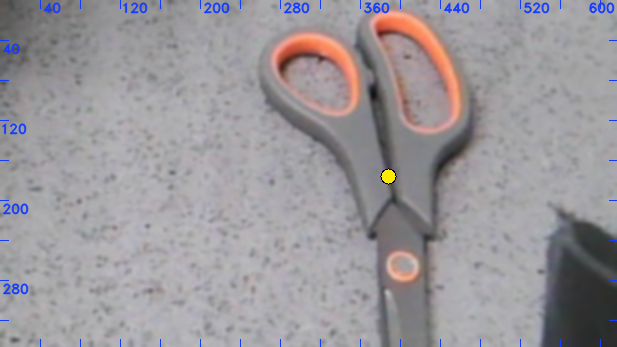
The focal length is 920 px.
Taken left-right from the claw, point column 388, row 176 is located 0.047 m right.
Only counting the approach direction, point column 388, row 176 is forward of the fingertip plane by 0.180 m.
